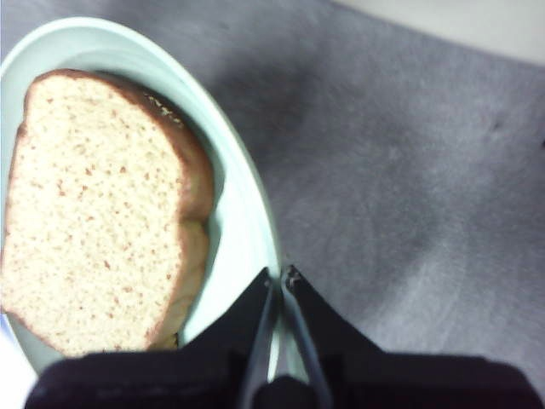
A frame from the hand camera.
Is the bread at column 94, row 213 farther from the camera than the point at column 453, row 272? (yes/no)

no

Please report the distance between the lens and the point at column 301, row 263. Use m.

0.239 m

Can you measure the point at column 453, row 272 to the bread at column 94, row 213 in m?

0.184 m

Now find how far the point at column 458, row 62 is from the point at column 347, row 348. Use m.

0.197 m

does the point at column 347, row 348 sit closer to the lens than the point at column 238, row 121 does
(yes/no)

yes

Is the point at column 460, row 370 at less than 0.04 m from the camera? (yes/no)

no

depth from camera for the point at column 458, row 62
Use m.

0.219 m

Estimate the camera's range to the point at column 299, row 341. Use m.

0.093 m

